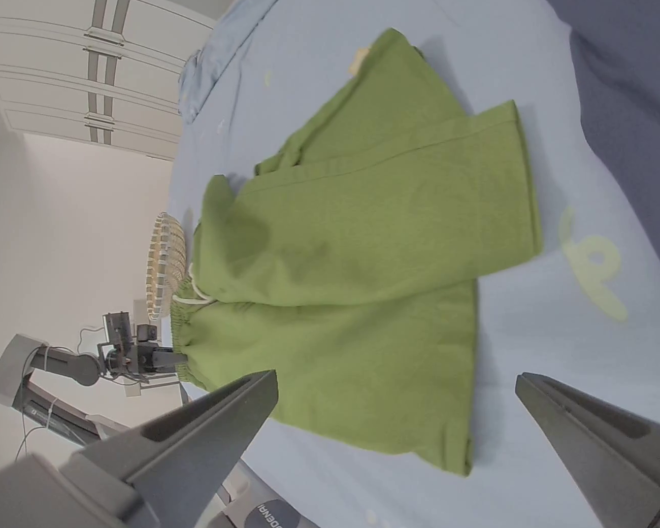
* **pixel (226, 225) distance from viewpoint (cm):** 27.2
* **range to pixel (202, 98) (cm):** 78.3
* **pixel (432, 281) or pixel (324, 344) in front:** pixel (432, 281)
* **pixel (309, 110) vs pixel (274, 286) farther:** pixel (309, 110)
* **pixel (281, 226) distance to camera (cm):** 22.9
